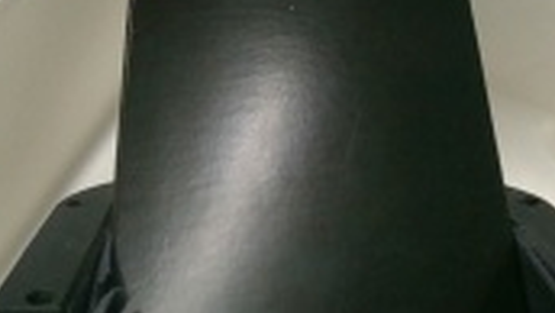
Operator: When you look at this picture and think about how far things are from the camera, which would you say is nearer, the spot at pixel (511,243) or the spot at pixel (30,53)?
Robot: spot at pixel (511,243)
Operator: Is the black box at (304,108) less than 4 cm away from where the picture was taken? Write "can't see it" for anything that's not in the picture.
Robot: nope
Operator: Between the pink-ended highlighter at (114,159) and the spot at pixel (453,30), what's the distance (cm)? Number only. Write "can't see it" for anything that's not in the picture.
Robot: can't see it
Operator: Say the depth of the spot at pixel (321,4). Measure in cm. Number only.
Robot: 10.4
